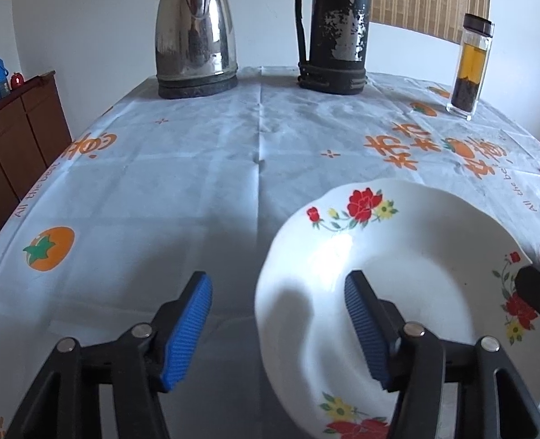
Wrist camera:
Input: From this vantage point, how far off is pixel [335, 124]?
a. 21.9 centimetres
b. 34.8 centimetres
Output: b
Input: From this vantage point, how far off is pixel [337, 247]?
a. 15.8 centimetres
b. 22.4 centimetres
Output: a
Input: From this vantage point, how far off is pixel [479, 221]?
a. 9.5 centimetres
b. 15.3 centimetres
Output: b
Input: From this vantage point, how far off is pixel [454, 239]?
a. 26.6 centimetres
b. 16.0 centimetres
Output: b
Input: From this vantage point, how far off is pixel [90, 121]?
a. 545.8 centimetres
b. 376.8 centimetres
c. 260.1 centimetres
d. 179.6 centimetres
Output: d
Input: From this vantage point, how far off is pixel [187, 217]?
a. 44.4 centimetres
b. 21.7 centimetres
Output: b
